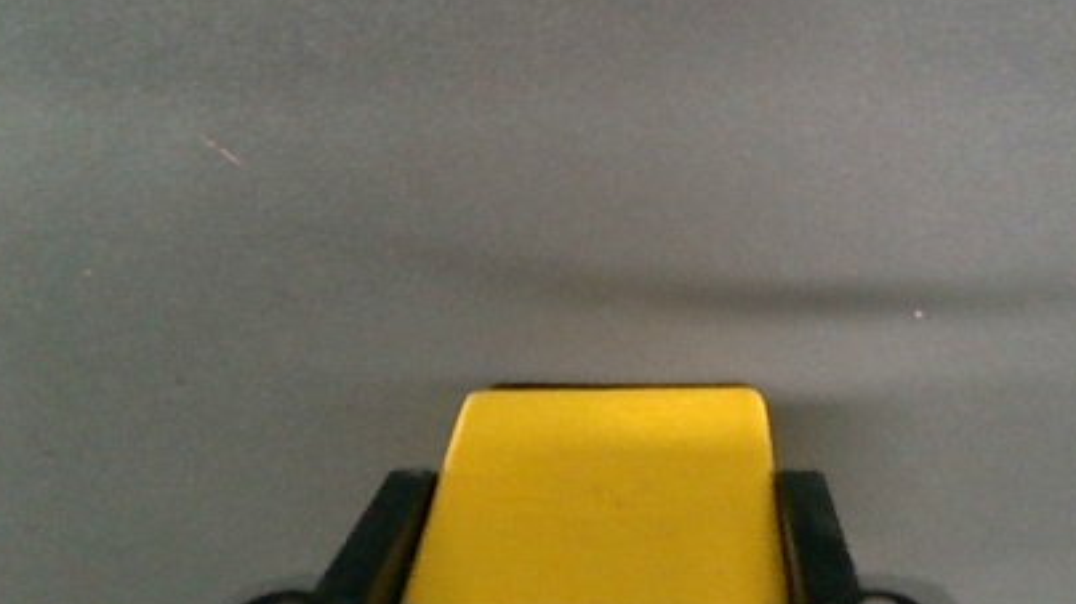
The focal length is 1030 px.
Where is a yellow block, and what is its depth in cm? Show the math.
Pixel: (595, 602)
Endpoints: (406, 597), (784, 597)
Apparent span = 784 - 406 = 378 px
Actual span ~ 4.8 cm
Distance = focal length * actual span / apparent span = 1030 * 4.8 / 378 = 13.1 cm
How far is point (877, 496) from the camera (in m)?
0.178
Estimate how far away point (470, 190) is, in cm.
15.8
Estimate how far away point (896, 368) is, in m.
0.169
